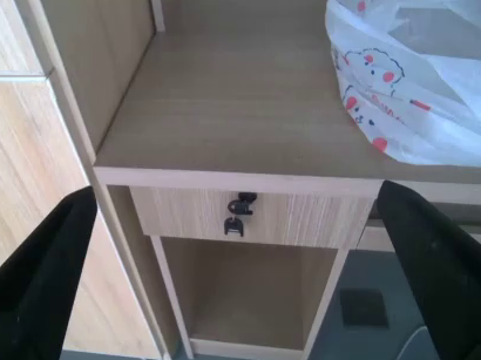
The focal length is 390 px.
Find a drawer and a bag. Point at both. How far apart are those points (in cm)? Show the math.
Drawer: pixel (297, 219), depth ≈ 48.3 cm
Bag: pixel (453, 61), depth ≈ 34.1 cm
Difference across the image ≈ 17.7 cm
Depth difference = 48.3 − 34.1 = 14.2 cm
Total distance = √(difference across the image² + depth difference²) = √(17.7² + 14.2²) = 22.7 cm
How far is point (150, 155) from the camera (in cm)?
44.6
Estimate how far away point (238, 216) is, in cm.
48.3
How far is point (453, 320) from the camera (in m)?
0.096
